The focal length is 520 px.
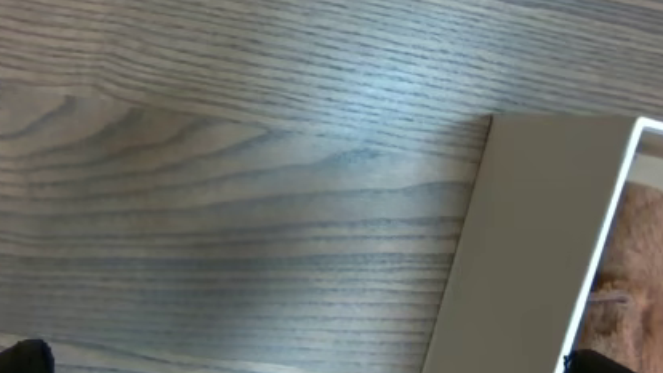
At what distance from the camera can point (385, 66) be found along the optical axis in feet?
0.829

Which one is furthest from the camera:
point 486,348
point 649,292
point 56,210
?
point 56,210

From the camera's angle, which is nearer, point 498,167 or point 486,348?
point 486,348

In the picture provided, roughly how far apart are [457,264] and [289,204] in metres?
0.091

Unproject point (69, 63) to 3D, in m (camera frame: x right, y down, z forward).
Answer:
(-0.122, -0.057, 0.235)

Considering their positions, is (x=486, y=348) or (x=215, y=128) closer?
(x=486, y=348)

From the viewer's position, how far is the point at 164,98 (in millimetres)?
242

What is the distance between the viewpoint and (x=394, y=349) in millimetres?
275

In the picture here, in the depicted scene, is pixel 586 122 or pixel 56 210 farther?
pixel 56 210

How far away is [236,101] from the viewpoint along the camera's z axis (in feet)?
0.809

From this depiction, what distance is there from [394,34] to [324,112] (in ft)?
0.166

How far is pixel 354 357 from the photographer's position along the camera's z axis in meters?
0.273

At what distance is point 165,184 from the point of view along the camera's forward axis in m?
0.248

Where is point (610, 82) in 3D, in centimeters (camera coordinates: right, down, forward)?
(14.1, -5.3, 26.7)

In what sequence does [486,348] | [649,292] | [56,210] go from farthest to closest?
[56,210] > [486,348] > [649,292]

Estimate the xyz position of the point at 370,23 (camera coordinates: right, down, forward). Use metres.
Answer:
(0.018, -0.078, 0.249)

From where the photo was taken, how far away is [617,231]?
0.622ft

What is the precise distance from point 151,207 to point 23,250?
65 mm

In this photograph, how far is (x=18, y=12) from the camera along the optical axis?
229 mm

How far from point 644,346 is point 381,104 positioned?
0.146 metres

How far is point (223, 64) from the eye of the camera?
0.243 m

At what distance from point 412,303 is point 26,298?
19.3cm

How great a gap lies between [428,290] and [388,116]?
0.304ft
